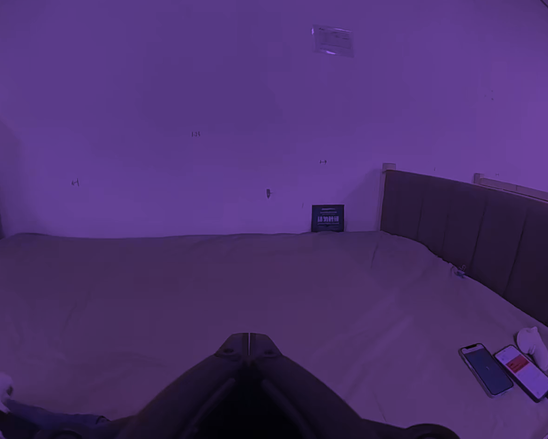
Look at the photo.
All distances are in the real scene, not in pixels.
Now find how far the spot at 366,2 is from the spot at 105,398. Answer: 72.9 inches.
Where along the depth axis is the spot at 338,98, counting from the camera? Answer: 47.2 inches.
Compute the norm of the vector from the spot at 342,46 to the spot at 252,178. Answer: 32.9 inches.
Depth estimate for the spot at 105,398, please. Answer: 11.6 inches.
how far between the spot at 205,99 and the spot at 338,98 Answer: 25.0 inches.
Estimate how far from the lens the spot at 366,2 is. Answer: 42.8 inches.
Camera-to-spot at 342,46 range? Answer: 44.8 inches.
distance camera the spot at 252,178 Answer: 48.0 inches.
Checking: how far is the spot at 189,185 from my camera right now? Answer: 46.1 inches.
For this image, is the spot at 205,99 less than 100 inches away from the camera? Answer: Yes.
